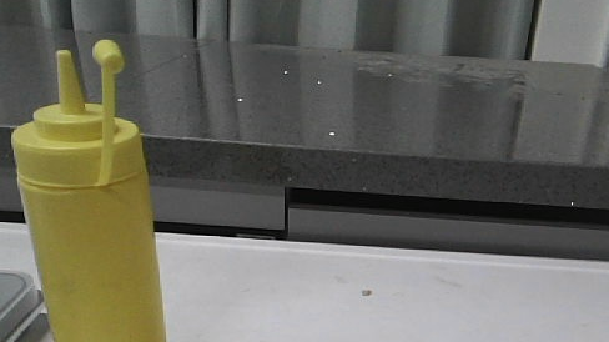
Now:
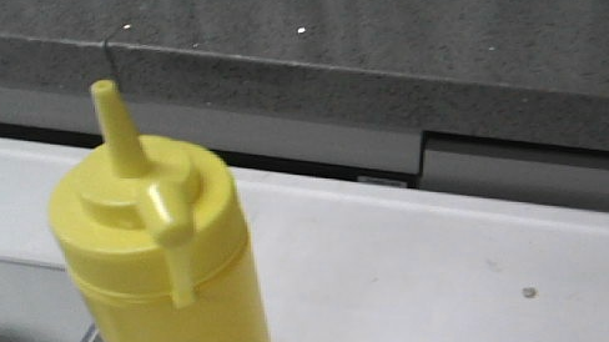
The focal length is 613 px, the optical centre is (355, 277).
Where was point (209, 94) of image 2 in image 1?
hidden
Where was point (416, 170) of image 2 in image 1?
[282, 226]
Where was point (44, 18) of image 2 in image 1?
out of view
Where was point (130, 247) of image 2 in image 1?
[67, 148]
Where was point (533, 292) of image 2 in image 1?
[369, 292]
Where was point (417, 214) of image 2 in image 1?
[283, 252]
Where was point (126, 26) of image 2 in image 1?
hidden
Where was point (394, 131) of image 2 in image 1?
[264, 193]
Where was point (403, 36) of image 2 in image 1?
[268, 127]
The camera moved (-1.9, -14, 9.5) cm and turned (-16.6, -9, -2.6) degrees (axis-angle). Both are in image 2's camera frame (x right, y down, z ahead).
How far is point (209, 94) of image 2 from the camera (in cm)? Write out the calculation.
In image 1: hidden, so can't triangulate
Depth by eye: about 44.5 cm
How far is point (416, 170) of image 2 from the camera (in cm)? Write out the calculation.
In image 1: (282, 226)
Lens distortion: small
Without the rotation = (282, 226) rotated by (16.6, 9, 2.6) degrees = (384, 37)
Shift in y = 37 - 170 = -133 px
Pixels from centre = 37 - 277 = -240 px
Depth = (focal length * move down - pixels from centre * move ahead) / shift = (613 * (-14) - (-240) * 9.5) / (-133) = (-8582 - (-2280)) / (-133) = -6302 / (-133) = 47.4 cm
